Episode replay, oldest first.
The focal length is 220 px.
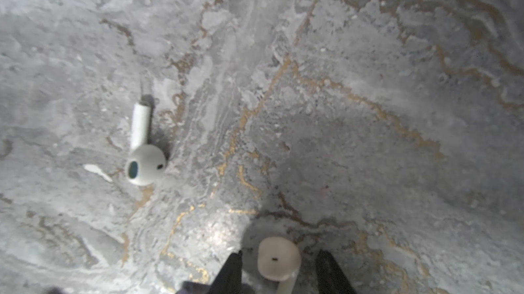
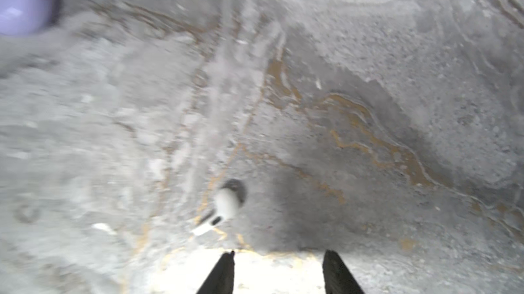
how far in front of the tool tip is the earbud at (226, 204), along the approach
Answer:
4.5 cm
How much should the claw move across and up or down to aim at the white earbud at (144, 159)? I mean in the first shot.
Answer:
Left 5.2 cm and up 4.2 cm
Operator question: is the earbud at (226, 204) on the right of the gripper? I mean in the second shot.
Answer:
No
